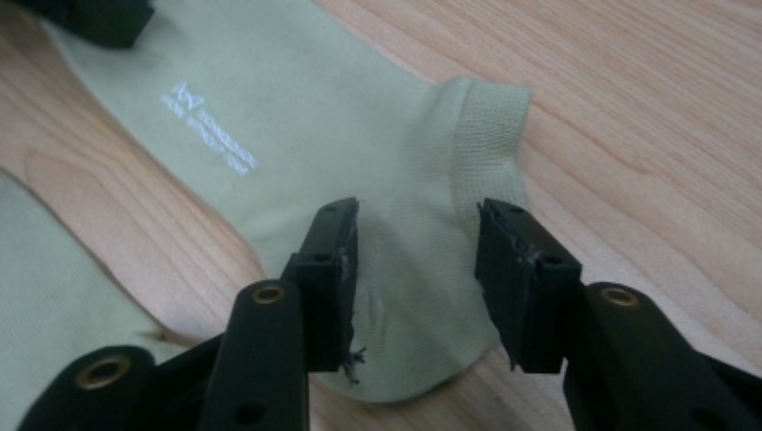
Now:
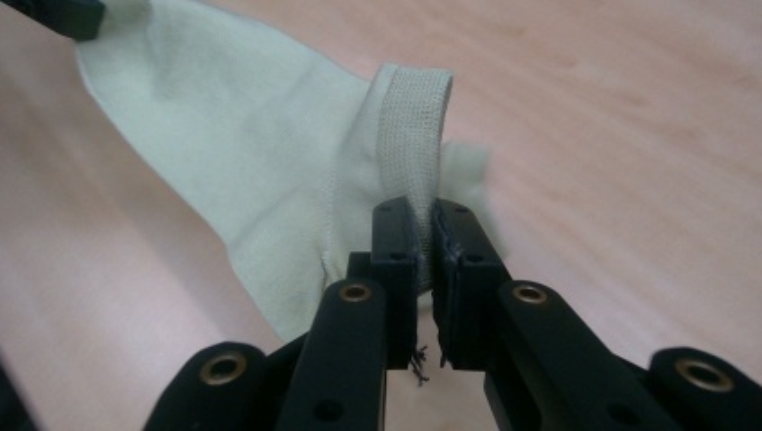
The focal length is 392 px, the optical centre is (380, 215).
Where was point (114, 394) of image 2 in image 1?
out of view
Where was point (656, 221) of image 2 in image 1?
out of view
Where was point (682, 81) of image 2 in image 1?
out of view
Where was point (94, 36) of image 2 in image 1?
moved
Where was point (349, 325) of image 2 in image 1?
on the gripper
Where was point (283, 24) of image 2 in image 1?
out of view
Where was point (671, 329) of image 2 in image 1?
out of view
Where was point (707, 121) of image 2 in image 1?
out of view
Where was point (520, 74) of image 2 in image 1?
out of view
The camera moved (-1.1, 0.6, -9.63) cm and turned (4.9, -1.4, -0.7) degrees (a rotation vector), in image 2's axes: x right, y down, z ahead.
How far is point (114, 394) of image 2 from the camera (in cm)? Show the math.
In image 1: out of view, so can't triangulate
Depth by eye ≈ 17.9 cm
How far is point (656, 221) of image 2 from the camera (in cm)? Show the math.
In image 1: out of view, so can't triangulate
Depth by eye ≈ 21.3 cm
